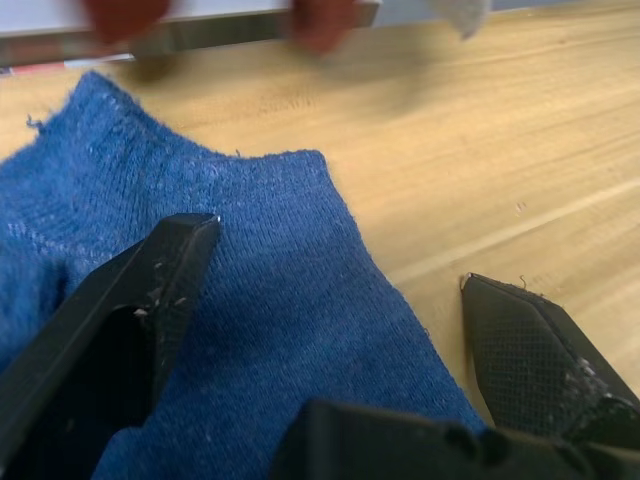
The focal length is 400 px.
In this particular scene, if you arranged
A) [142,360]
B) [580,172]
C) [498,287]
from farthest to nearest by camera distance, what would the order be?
1. [580,172]
2. [498,287]
3. [142,360]

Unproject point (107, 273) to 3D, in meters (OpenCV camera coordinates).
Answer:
(-0.035, 0.005, 0.066)

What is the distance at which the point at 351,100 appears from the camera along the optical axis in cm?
14.5

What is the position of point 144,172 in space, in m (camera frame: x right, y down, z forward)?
(-0.046, -0.018, 0.104)

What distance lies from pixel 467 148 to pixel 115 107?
114 millimetres

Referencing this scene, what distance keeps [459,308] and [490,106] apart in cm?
9.1

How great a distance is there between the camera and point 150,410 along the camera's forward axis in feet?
0.219

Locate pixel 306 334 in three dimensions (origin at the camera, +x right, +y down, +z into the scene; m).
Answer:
(-0.003, 0.022, 0.093)

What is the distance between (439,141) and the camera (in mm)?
142

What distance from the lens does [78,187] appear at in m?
0.097

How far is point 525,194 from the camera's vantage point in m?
0.133

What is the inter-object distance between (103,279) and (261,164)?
6.2 cm

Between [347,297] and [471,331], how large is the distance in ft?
0.107

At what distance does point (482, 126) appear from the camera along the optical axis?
0.149 m

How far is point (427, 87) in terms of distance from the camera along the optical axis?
0.511ft

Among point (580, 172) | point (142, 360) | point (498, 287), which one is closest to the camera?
point (142, 360)

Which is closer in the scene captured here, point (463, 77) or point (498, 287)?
point (498, 287)

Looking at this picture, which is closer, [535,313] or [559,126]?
[535,313]

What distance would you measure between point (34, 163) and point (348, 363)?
0.092 meters

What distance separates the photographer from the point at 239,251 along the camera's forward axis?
0.330ft

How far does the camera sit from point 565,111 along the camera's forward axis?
0.523ft

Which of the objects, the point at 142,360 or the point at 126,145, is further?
the point at 126,145
